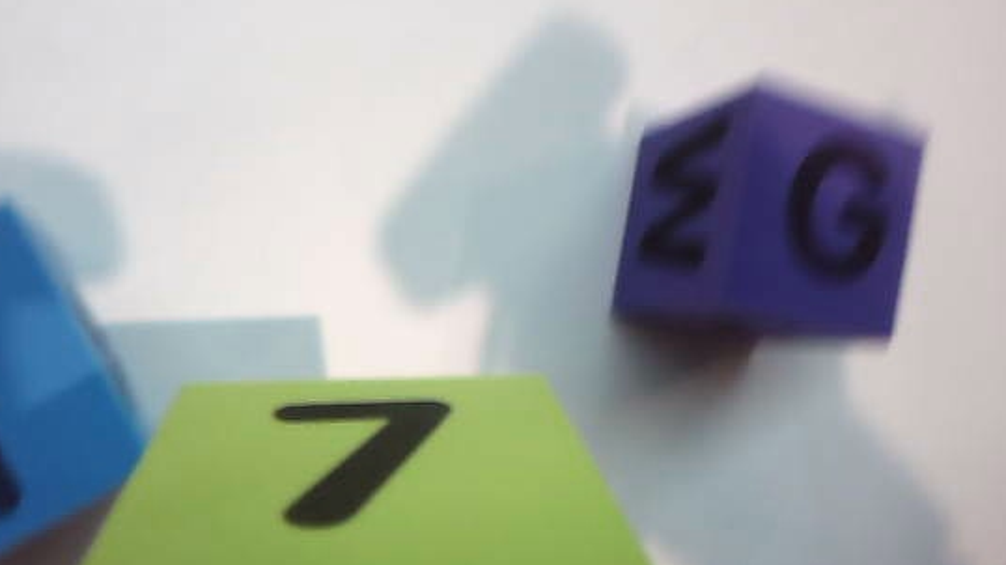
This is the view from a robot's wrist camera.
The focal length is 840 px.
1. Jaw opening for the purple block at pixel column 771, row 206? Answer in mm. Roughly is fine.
69 millimeters
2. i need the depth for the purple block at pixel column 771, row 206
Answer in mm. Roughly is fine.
195 millimeters
